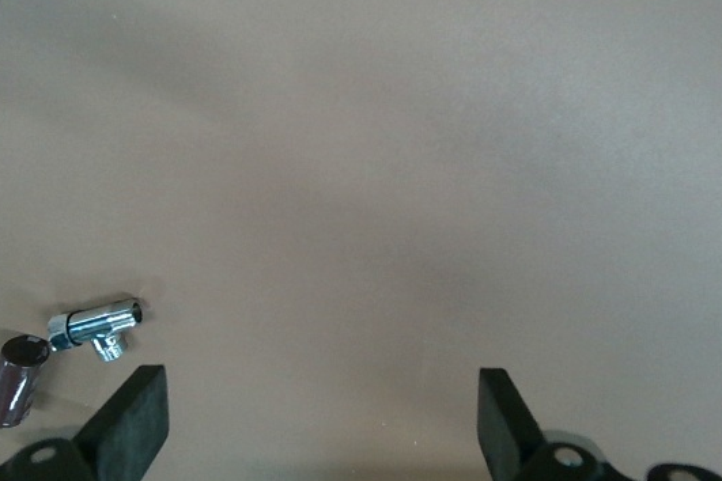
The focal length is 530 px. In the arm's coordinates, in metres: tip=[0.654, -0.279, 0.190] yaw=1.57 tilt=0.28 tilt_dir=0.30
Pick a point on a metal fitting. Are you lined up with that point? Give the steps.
Metal fitting: at (104, 324)
Going straight down, the gripper lands at: (313, 188)
Offset right in the image ≈ -0.145 m
Offset up in the image ≈ -0.085 m
Image right, in the arm's axes = (cos(yaw), sin(yaw)) = (cos(1.57), sin(1.57)) = (0.001, 1.000)
Image up, in the arm's axes = (-sin(yaw), cos(yaw)) = (-1.000, 0.001)
Move = offset right × image right + offset up × image up = -0.145 × (0.001, 1.000) + (-0.085) × (-1.000, 0.001) = (0.085, -0.145) m
Target = tip + move = (0.654, -0.279) + (0.085, -0.145) = (0.739, -0.424) m
Length of the move = √(0.085² + (-0.145)²) = 0.168 m
Lined up (within 0.02 m)? 0.168 ≥ 0.02, so no
